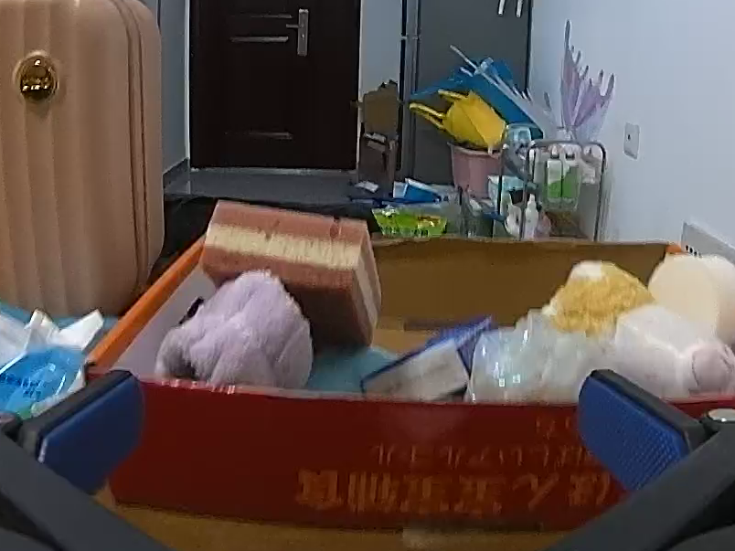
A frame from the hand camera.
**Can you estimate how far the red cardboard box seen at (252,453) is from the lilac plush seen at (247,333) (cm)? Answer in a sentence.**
The real-world distance between the lilac plush seen at (247,333) and the red cardboard box seen at (252,453) is approximately 4.9 centimetres.

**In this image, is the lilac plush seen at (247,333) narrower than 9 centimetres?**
Yes

